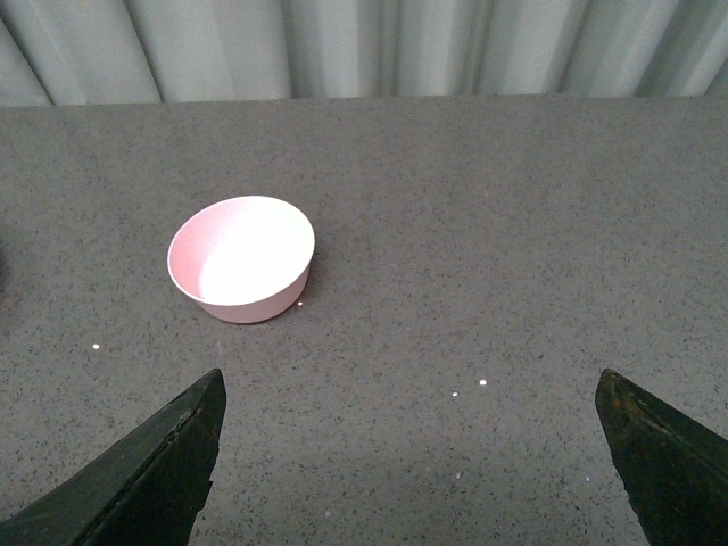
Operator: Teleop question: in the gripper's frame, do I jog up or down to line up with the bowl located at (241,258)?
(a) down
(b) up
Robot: (a)
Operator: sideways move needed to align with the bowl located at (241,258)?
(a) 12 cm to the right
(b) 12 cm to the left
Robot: (b)
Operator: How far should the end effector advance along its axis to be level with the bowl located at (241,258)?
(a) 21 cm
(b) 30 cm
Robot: (b)
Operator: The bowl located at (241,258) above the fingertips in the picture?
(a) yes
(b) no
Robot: (a)
